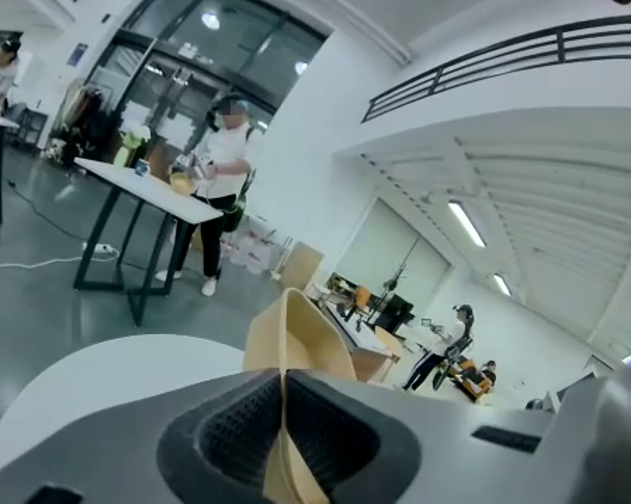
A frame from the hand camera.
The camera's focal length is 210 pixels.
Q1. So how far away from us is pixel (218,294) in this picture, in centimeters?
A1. The depth is 182 cm.

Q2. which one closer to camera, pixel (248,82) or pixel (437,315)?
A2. Pixel (248,82), it seems.

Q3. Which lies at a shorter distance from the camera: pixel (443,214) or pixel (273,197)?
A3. Pixel (273,197) is closer to the camera.

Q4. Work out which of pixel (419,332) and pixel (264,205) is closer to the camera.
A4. I'd say pixel (264,205).

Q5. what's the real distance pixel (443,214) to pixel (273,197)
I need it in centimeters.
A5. Approximately 320 cm.

